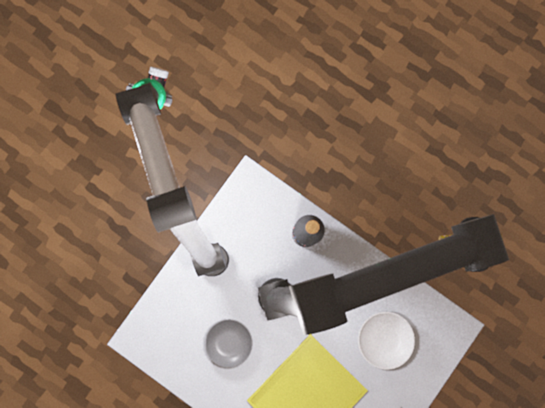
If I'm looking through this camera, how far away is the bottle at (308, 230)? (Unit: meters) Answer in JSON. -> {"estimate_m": 1.44}
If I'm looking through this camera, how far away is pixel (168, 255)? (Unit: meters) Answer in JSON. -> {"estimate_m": 2.58}
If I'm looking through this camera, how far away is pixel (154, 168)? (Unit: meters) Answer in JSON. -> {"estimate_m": 1.22}
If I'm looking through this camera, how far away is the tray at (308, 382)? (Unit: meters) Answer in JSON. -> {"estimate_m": 1.70}
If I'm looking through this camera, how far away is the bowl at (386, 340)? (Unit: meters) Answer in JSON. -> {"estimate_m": 1.71}
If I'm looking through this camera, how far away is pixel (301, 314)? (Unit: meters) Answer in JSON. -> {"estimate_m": 1.04}
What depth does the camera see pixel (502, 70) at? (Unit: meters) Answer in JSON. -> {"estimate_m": 2.66}
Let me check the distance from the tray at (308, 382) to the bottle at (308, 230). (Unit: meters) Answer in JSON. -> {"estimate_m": 0.49}
